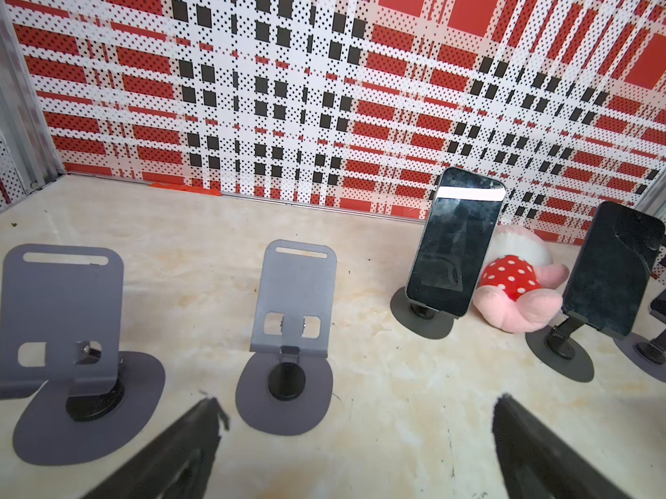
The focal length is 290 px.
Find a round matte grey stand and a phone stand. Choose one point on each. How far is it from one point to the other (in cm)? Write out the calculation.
Round matte grey stand: pixel (433, 328), depth ≈ 35.7 cm
Phone stand: pixel (91, 409), depth ≈ 20.9 cm
Offset across the image ≈ 29.0 cm
Depth offset = 35.7 - 20.9 = 14.8 cm
Straight-line distance = √(offset across the image² + depth offset²) = √(29.0² + 14.8²) = 32.6 cm
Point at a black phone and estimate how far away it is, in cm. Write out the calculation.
Position in the image: (603, 294)
Edge pixels: (591, 326), (635, 211)
Span in pixels = √((635 - 591)² + (326 - 211)²) = 123 px
Physical span ≈ 14.5 cm
Depth = focal length × physical span / span in pixels = 290 × 14.5 / 123 = 34.2 cm
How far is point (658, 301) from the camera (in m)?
0.377
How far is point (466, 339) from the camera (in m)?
0.355
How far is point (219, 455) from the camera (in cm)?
21.0
